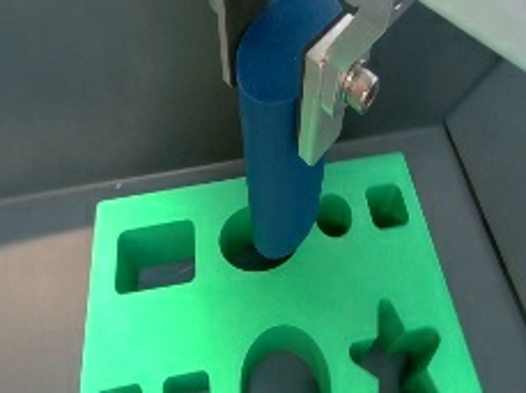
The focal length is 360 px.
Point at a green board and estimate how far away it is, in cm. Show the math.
Pixel: (175, 316)
Endpoints: (88, 309), (453, 309)
Size in the image = 453 − 88 = 365 px
True size ≈ 23.0 cm
Distance from the camera = focal length × true size / size in the image = 360 × 23.0 / 365 = 22.7 cm
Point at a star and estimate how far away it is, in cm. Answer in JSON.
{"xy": [400, 359], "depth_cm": 25.7}
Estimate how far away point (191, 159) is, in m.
0.323
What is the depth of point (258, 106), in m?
0.133
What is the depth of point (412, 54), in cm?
30.6
